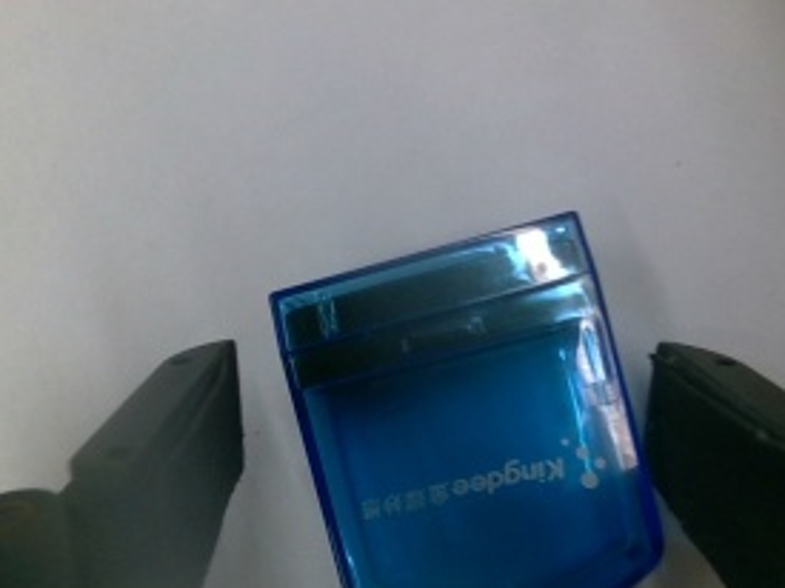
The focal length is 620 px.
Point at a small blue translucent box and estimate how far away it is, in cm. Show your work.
Location: (449, 349)
Endpoints: (315, 485), (627, 402)
Apparent size = √((627 − 315)² + (485 − 402)²) = 323 px
Physical size ≈ 4.8 cm
Depth = focal length × physical size / apparent size = 620 × 4.8 / 323 = 9.2 cm
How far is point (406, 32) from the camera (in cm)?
12.5
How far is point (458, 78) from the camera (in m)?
0.122
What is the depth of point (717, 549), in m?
0.076
